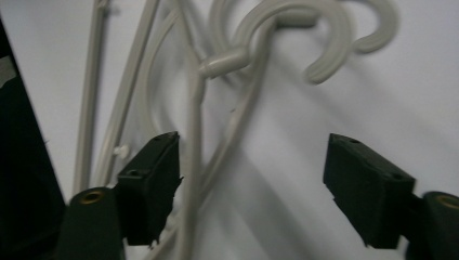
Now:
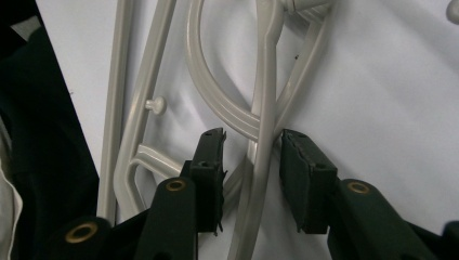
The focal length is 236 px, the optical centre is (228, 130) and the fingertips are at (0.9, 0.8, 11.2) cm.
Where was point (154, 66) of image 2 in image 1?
[121, 118]
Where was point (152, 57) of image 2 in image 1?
[120, 111]
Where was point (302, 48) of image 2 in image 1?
[237, 103]
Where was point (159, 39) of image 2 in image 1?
[126, 96]
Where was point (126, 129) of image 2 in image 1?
[95, 171]
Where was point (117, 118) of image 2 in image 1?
[84, 161]
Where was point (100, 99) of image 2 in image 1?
[73, 146]
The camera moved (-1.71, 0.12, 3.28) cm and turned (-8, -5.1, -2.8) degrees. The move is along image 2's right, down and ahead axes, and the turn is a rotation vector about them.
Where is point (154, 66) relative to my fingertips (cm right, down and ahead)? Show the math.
Same point in image 1: (121, 118)
Lens distortion: small
Corrected for the turn = (121, 118) rotated by (8, 5.1, 2.8) degrees = (145, 81)
Shift in y = 81 − 66 = 15 px
Pixels from centre = 81 − 130 = -49 px
Depth = (focal length × move down − pixels from centre × move ahead) ÷ shift = (236 × 0.12 − (-49) × 3.28) ÷ 15 = (28.32 − (-160.72)) ÷ 15 = 189.04 ÷ 15 = 12.6 cm
Right of the camera = (x − centre x) × depth ÷ focal length = (154 − 228) × 12.6 ÷ 236 = -4.0 cm
Down from the camera = (y − centre y) × depth ÷ focal length = (66 − 130) × 12.6 ÷ 236 = -3.4 cm
Offset = (right, down, depth) − fingertips = (-4.0, -3.4, 12.6) − (0.9, 0.8, 11.2) = (-4.9, -4.2, 1.4) cm
Is that point where the fingertips would close? no
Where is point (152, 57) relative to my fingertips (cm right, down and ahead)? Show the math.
Same point in image 1: (120, 111)
Lens distortion: small, but the point shifts too little to triangulate reliably
Depth by eye ≈ 13.6 cm
Right of the camera = (x − centre x) × depth ÷ focal length = (152 − 228) × 13.6 ÷ 236 = -4.4 cm
Down from the camera = (y − centre y) × depth ÷ focal length = (57 − 130) × 13.6 ÷ 236 = -4.2 cm
Offset = (right, down, depth) − fingertips = (-4.4, -4.2, 13.6) − (0.9, 0.8, 11.2) = (-5.3, -5.0, 2.4) cm
Is that point where the fingertips would close? no
